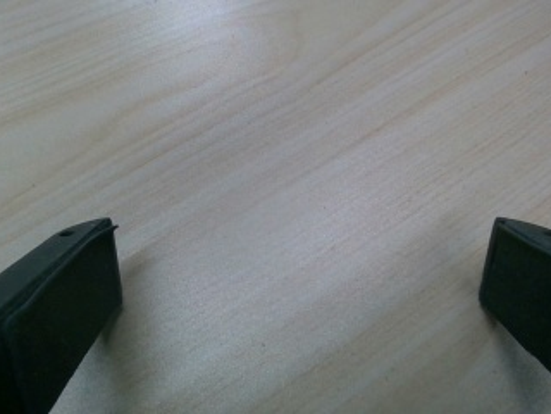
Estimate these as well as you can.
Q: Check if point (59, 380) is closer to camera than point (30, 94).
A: yes
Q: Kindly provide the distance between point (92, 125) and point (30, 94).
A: 2.9 cm
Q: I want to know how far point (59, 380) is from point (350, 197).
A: 8.5 cm
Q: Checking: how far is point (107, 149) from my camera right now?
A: 11.9 cm
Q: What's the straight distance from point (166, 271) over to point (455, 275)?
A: 8.0 cm
